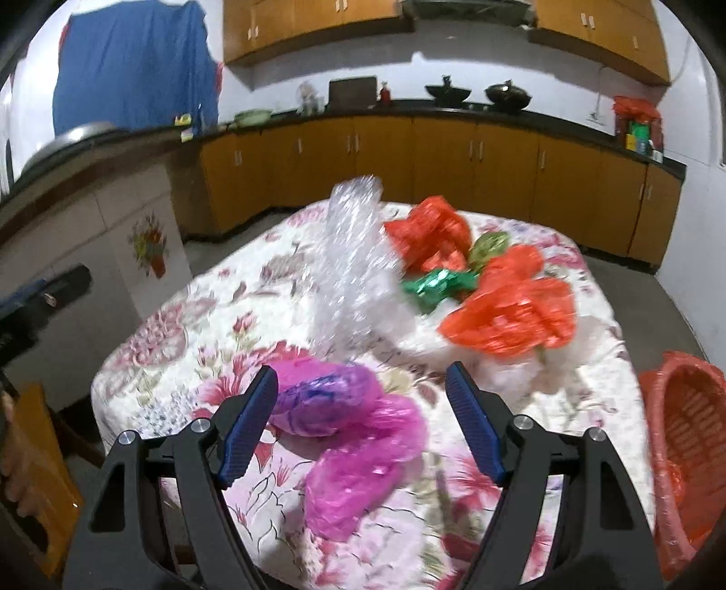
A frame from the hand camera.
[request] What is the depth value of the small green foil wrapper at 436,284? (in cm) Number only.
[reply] 26.0
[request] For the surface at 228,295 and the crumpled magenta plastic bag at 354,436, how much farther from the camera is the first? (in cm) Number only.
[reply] 16.9
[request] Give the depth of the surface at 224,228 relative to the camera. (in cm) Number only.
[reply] 170.9
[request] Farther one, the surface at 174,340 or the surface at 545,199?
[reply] surface at 545,199
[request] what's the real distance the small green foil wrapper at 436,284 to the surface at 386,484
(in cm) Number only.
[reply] 18.4
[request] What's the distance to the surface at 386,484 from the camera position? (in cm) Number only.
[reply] 12.7
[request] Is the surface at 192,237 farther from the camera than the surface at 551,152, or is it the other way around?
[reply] surface at 192,237
